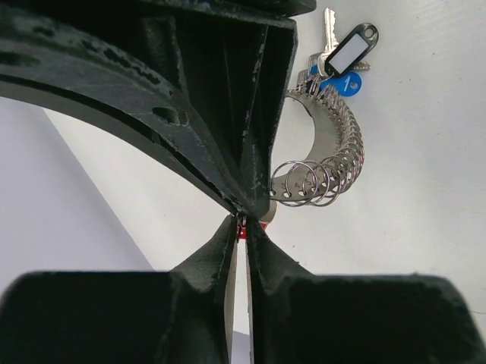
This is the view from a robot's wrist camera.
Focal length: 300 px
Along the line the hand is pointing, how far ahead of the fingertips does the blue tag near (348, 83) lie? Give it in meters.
0.153m.
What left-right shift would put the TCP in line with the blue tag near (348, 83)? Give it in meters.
0.089m to the right.
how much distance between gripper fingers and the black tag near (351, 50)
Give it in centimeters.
18.8cm.
